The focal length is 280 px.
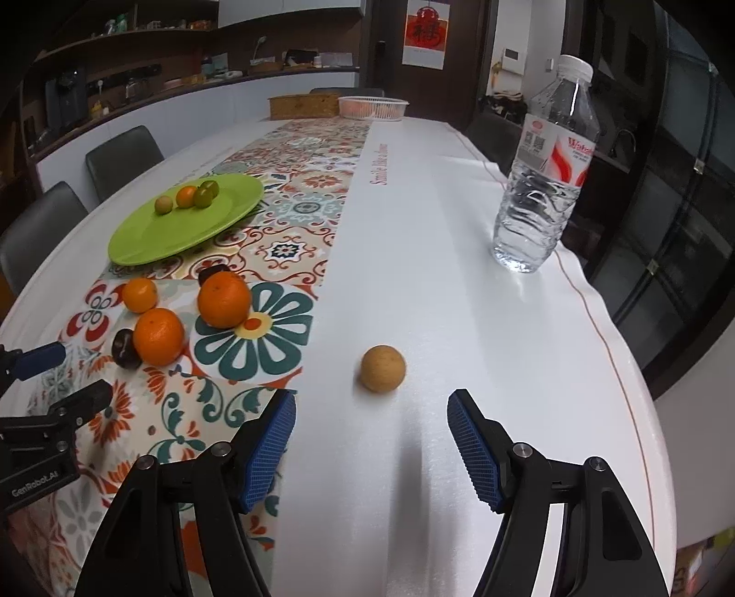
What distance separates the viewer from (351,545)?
103mm

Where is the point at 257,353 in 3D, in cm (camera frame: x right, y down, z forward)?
(-7.5, 2.4, 17.4)

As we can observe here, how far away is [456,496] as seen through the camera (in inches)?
4.82

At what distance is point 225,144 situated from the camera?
583 millimetres

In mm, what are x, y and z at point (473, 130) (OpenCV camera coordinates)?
(313, -573, 694)

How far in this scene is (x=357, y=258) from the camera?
0.813ft

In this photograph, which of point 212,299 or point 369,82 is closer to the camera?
point 212,299

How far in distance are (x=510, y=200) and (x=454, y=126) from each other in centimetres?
235.0

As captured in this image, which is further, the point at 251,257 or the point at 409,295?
the point at 251,257

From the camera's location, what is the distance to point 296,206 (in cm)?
31.1

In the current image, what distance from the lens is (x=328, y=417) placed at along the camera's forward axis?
15.0 centimetres

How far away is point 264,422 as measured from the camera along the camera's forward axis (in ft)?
0.295

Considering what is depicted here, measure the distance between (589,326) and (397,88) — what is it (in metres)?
2.385

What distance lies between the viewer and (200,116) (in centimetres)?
112.6

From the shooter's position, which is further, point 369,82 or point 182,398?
point 369,82

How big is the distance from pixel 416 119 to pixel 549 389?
1.152 m

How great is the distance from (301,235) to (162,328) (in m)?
0.165

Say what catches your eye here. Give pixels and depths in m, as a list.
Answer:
- small tan fruit (382,368): 0.150 m
